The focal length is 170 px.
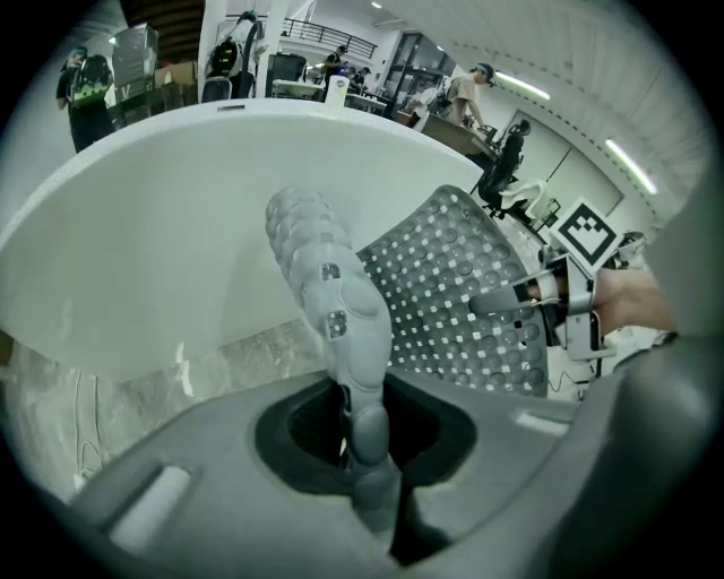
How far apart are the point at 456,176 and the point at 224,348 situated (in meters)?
0.853

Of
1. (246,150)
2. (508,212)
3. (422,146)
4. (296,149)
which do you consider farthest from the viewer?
(508,212)

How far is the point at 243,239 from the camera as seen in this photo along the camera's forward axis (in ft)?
0.766

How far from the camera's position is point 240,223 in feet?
0.687

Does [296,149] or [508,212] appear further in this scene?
[508,212]

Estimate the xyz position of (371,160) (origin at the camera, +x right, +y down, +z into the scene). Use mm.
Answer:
(16, -200, 237)

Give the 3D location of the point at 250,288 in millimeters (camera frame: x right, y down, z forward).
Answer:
(-239, 8, 331)

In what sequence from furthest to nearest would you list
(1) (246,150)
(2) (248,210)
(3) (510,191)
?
(3) (510,191)
(2) (248,210)
(1) (246,150)

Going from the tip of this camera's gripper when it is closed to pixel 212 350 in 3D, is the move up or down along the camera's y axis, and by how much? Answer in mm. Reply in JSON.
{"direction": "down", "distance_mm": 153}

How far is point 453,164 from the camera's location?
0.332m

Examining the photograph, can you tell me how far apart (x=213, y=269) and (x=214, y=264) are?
0.045ft

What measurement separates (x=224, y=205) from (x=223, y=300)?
222 mm

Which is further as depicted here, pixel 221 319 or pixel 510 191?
pixel 510 191

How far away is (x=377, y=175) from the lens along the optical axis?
27.0 centimetres

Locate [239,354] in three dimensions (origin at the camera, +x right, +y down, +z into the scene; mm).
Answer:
(-386, 220, 451)

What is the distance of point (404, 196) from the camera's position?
1.145 ft

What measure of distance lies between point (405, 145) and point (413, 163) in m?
0.049

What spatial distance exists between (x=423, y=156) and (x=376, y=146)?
0.392 feet

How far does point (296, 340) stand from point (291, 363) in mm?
75

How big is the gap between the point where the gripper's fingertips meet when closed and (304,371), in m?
0.465

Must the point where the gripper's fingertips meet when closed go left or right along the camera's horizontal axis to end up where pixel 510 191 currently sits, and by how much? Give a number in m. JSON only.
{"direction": "right", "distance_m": 1.290}

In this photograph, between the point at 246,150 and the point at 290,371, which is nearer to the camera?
the point at 246,150

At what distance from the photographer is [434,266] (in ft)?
0.727

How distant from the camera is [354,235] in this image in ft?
1.249

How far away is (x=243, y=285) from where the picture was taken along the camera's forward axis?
311mm

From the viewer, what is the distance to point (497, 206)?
4.324 ft

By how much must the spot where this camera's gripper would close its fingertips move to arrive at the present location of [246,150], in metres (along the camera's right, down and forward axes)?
(-0.138, -0.205, 0.030)
